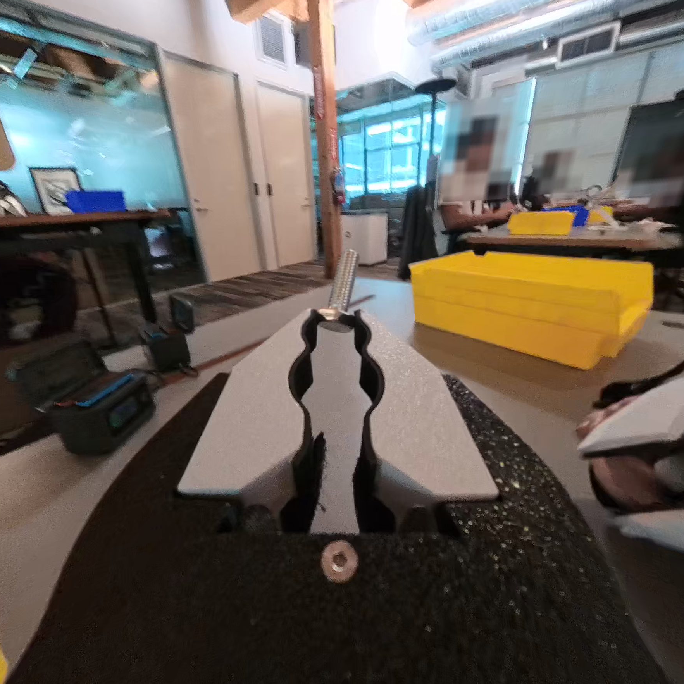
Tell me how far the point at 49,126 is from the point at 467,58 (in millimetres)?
5219

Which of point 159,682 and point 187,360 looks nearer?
point 159,682

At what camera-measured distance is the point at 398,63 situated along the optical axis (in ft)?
13.794

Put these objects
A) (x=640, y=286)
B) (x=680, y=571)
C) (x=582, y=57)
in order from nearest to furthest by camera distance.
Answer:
(x=680, y=571)
(x=640, y=286)
(x=582, y=57)

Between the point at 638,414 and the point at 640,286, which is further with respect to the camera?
the point at 640,286

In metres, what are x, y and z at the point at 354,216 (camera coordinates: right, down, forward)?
(0.158, -1.859, 4.686)

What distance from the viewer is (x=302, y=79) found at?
4.555 meters

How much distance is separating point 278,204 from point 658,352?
4.965 meters

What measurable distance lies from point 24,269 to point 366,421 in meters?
1.672

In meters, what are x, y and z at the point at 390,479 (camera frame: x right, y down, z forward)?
(0.010, 0.031, 0.069)

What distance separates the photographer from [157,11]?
3.073m

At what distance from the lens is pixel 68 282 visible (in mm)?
1300

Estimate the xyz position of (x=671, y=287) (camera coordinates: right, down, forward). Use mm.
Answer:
(2555, -416, 2495)

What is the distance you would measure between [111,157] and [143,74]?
3.030 feet

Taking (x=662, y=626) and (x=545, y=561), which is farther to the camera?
(x=662, y=626)

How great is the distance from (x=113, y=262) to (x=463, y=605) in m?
4.215

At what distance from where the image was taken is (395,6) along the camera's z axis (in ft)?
13.102

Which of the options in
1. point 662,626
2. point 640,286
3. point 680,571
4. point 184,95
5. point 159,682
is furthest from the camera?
point 184,95

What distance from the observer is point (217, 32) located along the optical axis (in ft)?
11.639

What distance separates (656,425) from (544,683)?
117 mm

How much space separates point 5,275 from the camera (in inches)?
44.93

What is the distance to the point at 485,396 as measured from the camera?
13.91 inches

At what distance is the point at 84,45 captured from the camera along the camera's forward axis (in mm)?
2776
